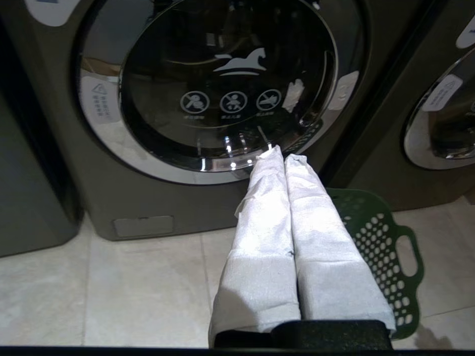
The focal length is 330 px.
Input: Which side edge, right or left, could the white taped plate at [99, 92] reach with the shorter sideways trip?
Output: Left.
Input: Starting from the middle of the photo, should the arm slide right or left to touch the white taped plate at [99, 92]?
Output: Left.
